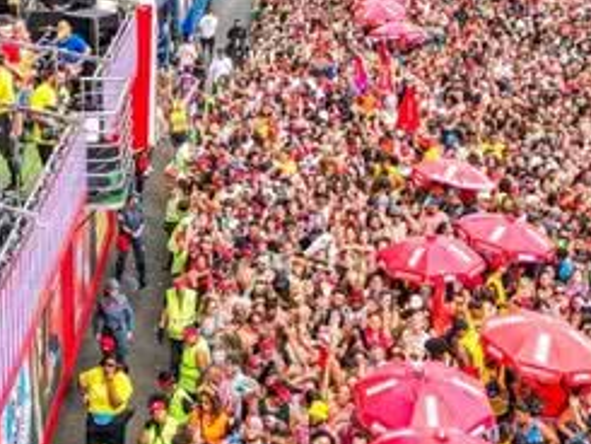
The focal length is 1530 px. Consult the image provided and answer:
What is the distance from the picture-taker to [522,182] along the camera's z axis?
70.3ft

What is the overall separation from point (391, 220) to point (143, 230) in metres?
4.87

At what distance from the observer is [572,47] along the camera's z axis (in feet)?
108

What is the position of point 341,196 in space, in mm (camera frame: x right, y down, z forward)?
(587, -335, 20218)

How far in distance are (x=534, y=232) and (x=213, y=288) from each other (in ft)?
12.3

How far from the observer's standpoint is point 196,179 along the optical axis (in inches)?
825

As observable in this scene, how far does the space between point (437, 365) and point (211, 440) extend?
209 centimetres

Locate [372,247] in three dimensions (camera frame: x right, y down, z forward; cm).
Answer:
(91, 30, 1851)

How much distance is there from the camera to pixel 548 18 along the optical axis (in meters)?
36.6

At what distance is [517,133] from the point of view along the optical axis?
81.0ft

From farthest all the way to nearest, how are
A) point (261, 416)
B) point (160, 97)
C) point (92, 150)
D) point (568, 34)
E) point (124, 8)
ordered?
point (568, 34) → point (160, 97) → point (124, 8) → point (92, 150) → point (261, 416)

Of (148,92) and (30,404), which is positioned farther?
(148,92)

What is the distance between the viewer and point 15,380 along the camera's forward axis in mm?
11879

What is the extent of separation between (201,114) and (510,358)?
1553 centimetres

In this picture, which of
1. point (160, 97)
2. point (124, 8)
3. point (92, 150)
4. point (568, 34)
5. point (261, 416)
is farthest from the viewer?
point (568, 34)

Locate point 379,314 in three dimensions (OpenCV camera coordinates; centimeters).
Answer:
(86, 96, 1617)

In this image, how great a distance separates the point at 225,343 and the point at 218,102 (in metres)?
12.5

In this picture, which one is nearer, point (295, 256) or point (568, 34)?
point (295, 256)

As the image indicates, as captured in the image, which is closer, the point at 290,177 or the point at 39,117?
the point at 39,117

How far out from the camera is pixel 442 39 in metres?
34.0

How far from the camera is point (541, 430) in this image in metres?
13.3

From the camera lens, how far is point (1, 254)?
10.9m

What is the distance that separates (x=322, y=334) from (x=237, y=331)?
85 centimetres
